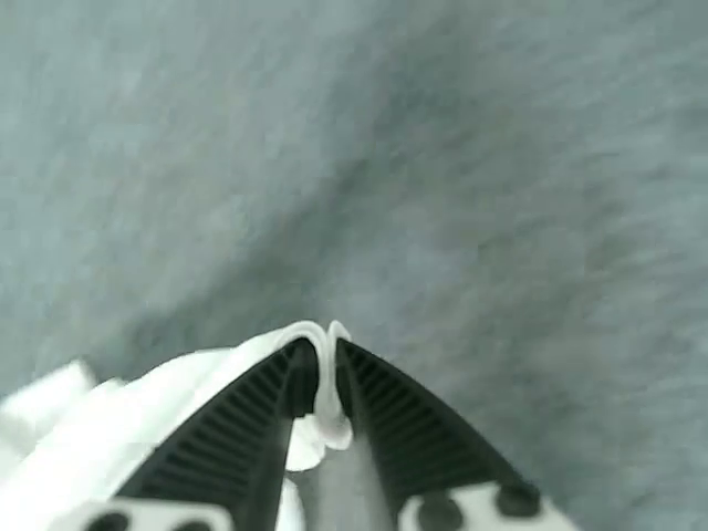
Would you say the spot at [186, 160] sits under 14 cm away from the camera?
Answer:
No
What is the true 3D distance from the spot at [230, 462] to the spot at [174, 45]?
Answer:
25.0 cm
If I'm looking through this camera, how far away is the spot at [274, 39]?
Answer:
26.5 cm
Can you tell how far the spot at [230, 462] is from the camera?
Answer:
8.8 cm
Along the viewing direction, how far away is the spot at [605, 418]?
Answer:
25.2 cm
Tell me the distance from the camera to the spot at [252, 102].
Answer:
26.7 cm
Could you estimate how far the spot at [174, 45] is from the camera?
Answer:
27.1 cm
